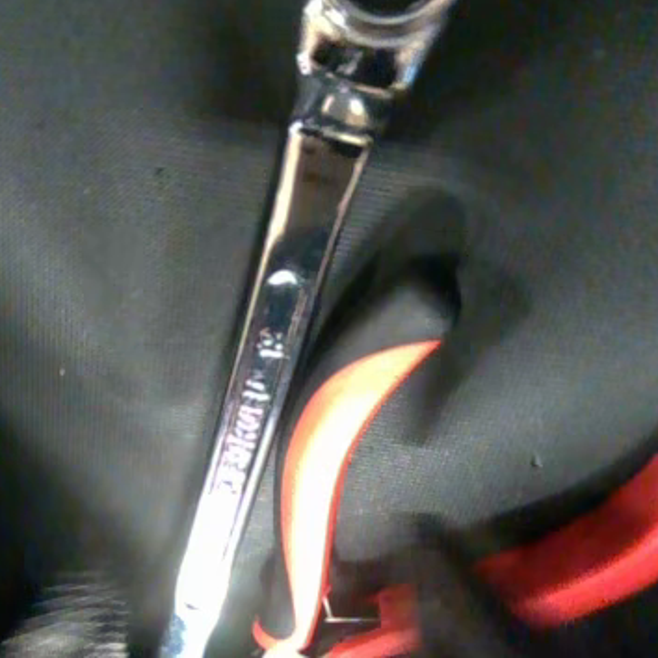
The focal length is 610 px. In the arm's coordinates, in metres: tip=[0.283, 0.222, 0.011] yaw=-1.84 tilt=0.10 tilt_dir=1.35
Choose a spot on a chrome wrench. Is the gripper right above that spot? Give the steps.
Chrome wrench: at (355, 60)
Spot straight below the gripper: (263, 488)
Gap right in the image ~ 0.011 m
Gap up in the image ~ 0.069 m
Image right, in the arm's axes = (cos(yaw), sin(yaw)) = (cos(-1.84), sin(-1.84)) = (-0.266, -0.964)
Image up, in the arm's axes = (-sin(yaw), cos(yaw)) = (0.964, -0.266)
Move = gap right * image right + gap up * image up = 0.011 * (-0.266, -0.964) + 0.069 * (0.964, -0.266) = (0.064, -0.029) m
Goal = tip + move = (0.283, 0.222) + (0.064, -0.029) = (0.347, 0.193) m
Length of the move = sqrt(0.064**2 + (-0.029)**2) = 0.070 m
Lined up (within 0.02 m)? 0.070 >= 0.02, so no
